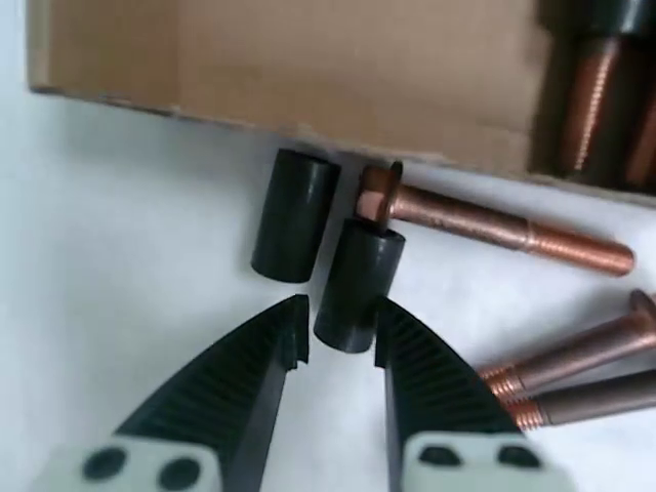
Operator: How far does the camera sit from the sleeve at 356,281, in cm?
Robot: The camera is 12.2 centimeters from the sleeve at 356,281.
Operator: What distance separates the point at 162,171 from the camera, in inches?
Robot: Roughly 5.4 inches.
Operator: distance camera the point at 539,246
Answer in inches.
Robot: Approximately 4.7 inches.
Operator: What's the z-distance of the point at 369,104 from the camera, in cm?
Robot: Looks like 12.3 centimeters.
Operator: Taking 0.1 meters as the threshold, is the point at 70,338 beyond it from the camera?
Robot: yes
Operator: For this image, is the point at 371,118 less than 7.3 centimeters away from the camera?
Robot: no
